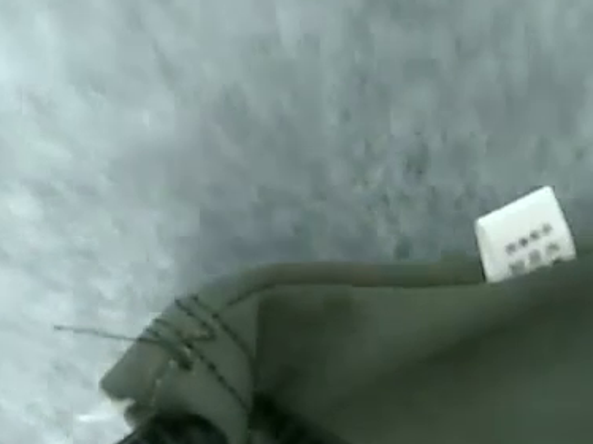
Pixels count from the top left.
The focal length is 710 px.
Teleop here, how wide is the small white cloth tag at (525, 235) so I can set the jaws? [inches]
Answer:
0.7
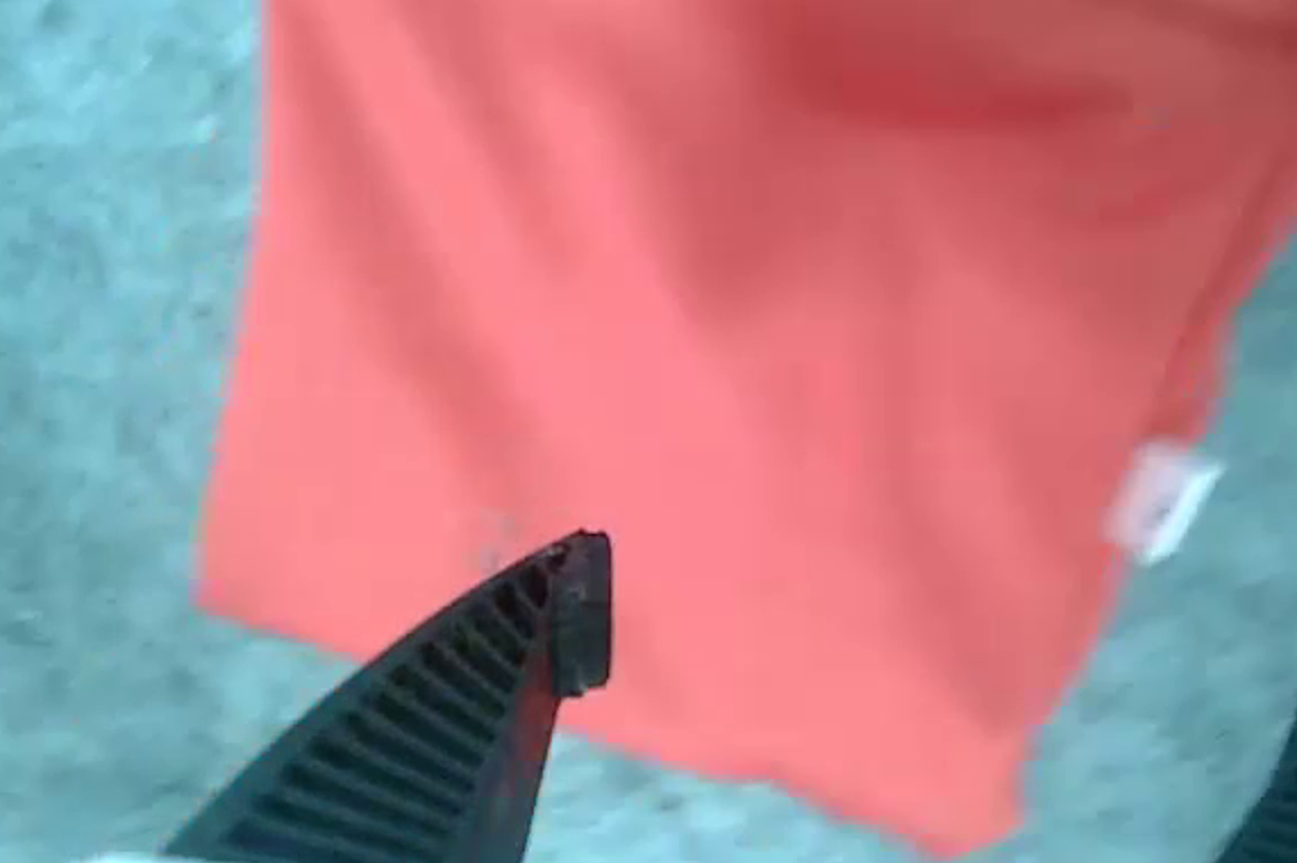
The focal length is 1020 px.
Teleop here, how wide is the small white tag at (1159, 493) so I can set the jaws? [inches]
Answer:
0.6
